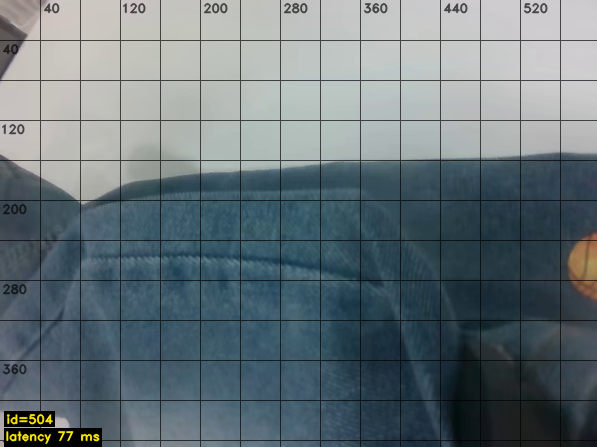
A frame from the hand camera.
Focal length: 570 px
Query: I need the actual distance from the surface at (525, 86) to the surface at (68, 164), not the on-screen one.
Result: approx. 44.0 centimeters
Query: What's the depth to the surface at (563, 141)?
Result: approx. 28.9 centimeters
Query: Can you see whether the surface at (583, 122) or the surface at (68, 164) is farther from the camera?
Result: the surface at (68, 164)
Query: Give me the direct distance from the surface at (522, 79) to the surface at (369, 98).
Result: approx. 9.9 centimeters
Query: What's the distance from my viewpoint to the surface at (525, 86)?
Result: approx. 31.5 centimeters
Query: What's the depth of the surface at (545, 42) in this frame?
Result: approx. 31.6 centimeters
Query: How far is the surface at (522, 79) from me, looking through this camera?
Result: approx. 31.8 centimeters
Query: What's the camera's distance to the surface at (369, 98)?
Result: approx. 38.0 centimeters
